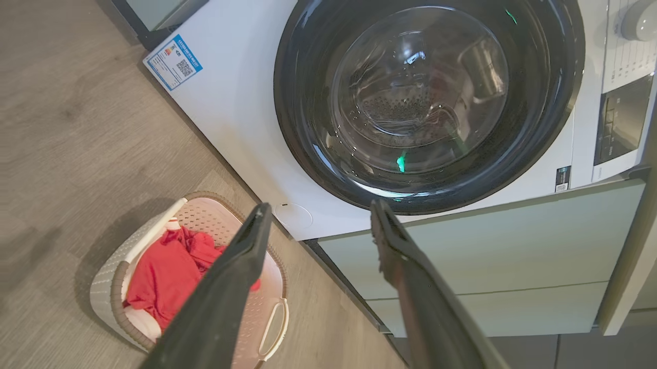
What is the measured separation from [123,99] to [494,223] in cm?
86.2

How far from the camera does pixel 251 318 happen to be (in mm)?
487

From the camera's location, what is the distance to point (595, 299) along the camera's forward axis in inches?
29.85

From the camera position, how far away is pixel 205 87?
0.504 m

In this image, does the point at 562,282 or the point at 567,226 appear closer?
the point at 567,226

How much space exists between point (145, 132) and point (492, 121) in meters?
0.660

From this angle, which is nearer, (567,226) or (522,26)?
(522,26)

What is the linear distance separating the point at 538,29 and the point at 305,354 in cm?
92.0

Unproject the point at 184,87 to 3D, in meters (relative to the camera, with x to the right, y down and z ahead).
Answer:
(-0.294, -0.184, 0.514)

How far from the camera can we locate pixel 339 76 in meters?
0.445

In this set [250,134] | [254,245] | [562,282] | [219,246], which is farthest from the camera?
[562,282]

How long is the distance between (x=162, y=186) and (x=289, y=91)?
32.0 centimetres

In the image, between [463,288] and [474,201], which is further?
[463,288]

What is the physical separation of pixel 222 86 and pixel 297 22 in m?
0.213

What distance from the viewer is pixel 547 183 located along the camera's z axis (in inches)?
19.43

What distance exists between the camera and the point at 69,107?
39.4 cm

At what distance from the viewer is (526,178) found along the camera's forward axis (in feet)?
1.621

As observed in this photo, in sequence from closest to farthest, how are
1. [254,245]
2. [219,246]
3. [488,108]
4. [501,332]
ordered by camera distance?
[254,245], [488,108], [219,246], [501,332]

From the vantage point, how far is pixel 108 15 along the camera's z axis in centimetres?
48.4

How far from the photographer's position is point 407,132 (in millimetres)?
505

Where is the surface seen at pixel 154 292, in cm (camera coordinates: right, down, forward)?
(-26.7, 18.0, 38.1)

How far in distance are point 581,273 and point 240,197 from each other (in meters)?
0.989

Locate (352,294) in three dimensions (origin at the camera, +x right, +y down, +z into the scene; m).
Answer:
(0.111, 0.526, 1.112)
